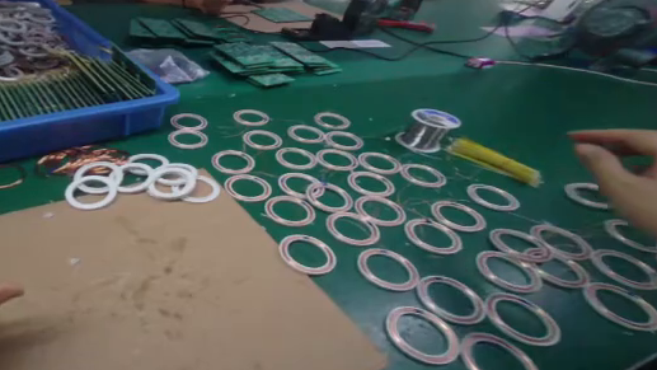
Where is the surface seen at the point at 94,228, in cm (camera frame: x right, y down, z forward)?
(-20.8, 5.6, 32.9)

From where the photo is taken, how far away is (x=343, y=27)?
3.241 feet

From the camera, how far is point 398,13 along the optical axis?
4.351 ft

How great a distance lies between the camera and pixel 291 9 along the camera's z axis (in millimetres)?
1122

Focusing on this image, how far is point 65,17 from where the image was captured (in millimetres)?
553

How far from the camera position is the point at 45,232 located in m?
0.306

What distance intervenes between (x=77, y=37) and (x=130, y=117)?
0.284 m

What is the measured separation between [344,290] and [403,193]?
18.5cm

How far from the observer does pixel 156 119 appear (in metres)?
0.471

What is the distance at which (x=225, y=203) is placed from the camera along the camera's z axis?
0.411 m

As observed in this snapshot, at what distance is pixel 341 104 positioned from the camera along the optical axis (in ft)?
2.239

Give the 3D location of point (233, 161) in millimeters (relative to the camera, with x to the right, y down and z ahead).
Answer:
(-110, -36, 472)

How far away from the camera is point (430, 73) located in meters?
0.906

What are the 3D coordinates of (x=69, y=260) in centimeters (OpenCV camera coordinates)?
(-20.8, 8.7, 29.4)

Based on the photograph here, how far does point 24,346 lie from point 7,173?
0.235 meters
